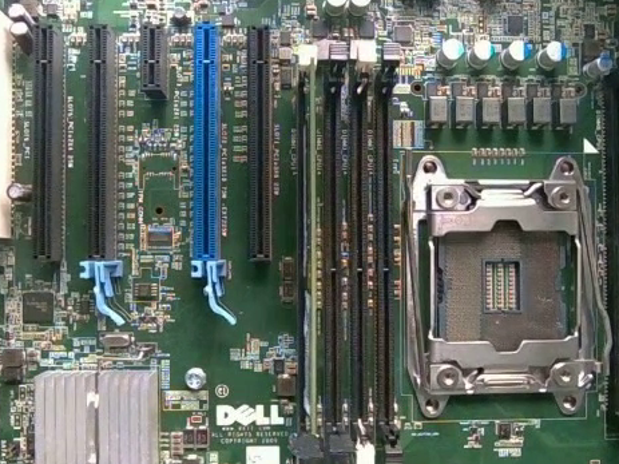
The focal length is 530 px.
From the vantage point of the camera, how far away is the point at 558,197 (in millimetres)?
211

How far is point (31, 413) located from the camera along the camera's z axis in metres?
0.202

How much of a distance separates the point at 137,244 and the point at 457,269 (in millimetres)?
128

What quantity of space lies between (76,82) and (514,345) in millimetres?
204

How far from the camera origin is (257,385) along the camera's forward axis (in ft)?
0.679

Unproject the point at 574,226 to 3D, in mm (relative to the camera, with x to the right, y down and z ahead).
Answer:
(104, -2, 209)

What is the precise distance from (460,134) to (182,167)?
11.3cm

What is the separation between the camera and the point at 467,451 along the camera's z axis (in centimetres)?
21.0

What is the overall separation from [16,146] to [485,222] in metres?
0.188

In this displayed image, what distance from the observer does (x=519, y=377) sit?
208mm

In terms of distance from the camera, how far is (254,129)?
208 mm

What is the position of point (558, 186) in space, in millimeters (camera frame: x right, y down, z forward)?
(99, -18, 213)

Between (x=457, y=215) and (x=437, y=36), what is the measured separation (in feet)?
0.246

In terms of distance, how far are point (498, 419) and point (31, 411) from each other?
187 millimetres

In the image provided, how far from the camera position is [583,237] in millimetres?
215

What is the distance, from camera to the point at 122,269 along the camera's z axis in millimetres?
206

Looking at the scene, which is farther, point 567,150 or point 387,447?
point 567,150

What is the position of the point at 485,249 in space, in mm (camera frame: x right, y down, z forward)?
(71, 7, 212)

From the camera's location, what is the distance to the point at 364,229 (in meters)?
0.211
